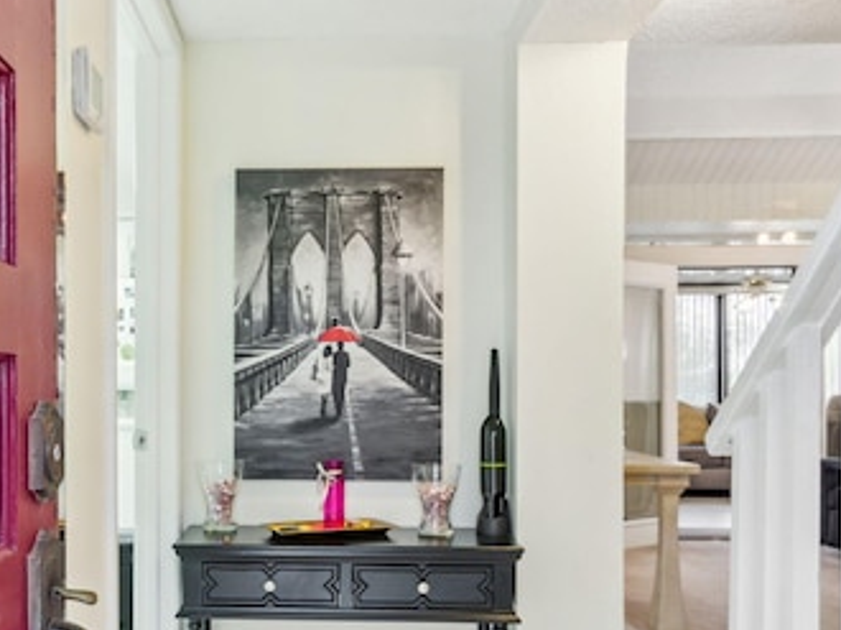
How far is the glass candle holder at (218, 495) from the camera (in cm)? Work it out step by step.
Edges: (221, 460), (221, 532)
Physical size ≈ 22.5 cm
Apparent size = 532 - 460 = 72 px
Focal length ≈ 950 px
Depth = focal length × physical size / apparent size = 950 × 22.5 / 72 = 296.9 cm
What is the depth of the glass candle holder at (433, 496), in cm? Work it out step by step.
Edges: (437, 462), (429, 537)
Physical size ≈ 23.0 cm
Apparent size = √((437 - 429)² + (537 - 462)²) = 75 px
Depth = focal length × physical size / apparent size = 950 × 23.0 / 75 = 291.3 cm
